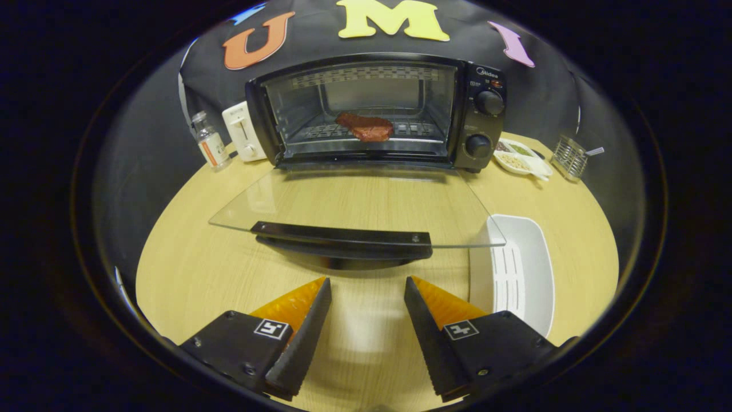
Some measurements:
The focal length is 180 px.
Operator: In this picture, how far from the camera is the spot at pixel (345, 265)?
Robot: 5.0in
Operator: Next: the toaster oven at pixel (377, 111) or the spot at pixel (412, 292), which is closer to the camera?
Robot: the spot at pixel (412, 292)
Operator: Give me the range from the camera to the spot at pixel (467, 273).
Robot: 5.5in
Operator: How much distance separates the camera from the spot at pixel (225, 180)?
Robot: 12.0in
